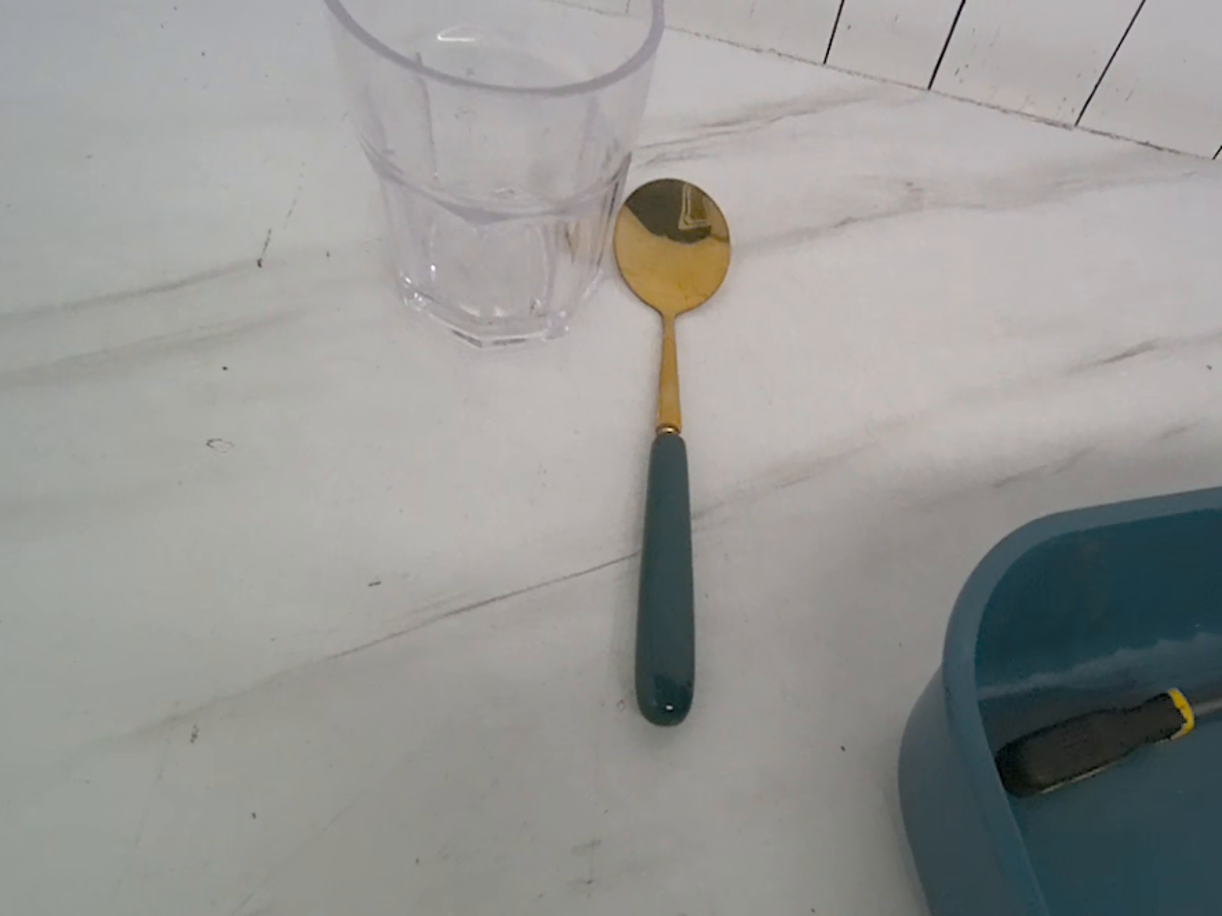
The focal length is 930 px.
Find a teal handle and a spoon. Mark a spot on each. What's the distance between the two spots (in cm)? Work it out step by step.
Teal handle: at (669, 484), depth ≈ 26.6 cm
Spoon: at (669, 243), depth ≈ 30.3 cm
Difference across the image ≈ 7.7 cm
Depth difference = 30.3 - 26.6 = 3.7 cm
Distance = sqrt(difference across the image^2 + depth difference^2) = sqrt(7.7^2 + 3.7^2) = 8.5 cm
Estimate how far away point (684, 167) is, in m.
0.35
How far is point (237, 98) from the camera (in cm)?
31.3
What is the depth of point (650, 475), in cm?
26.9
